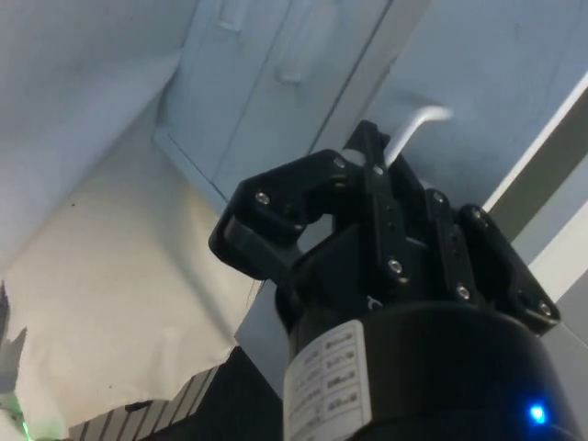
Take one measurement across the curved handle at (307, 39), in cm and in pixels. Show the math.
True size ~ 2.5 cm
Endpoints: (293, 32), (325, 48)
Size in the image = sqrt((325 - 293)**2 + (48 - 32)**2) = 36 px
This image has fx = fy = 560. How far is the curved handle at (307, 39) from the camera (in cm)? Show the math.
Depth = focal length * true size / size in the image = 560 * 2.5 / 36 = 38.9 cm
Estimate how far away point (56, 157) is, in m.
0.48
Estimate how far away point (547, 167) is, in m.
0.30
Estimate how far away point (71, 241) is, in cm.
57.5
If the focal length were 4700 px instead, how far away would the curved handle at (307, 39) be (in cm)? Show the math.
Depth = focal length * true size / size in the image = 4700 * 2.5 / 36 = 326.4 cm
